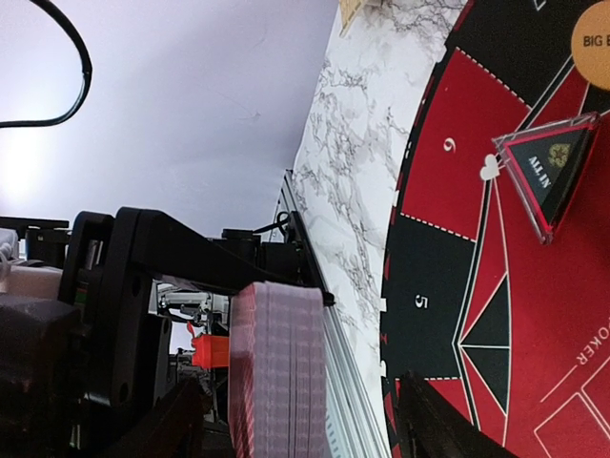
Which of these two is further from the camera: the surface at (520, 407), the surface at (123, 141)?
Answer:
the surface at (123, 141)
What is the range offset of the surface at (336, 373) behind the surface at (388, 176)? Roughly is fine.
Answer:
0.06 m
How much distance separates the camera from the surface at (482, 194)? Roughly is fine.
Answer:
0.18 m
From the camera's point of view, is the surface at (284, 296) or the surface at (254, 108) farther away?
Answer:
the surface at (254, 108)
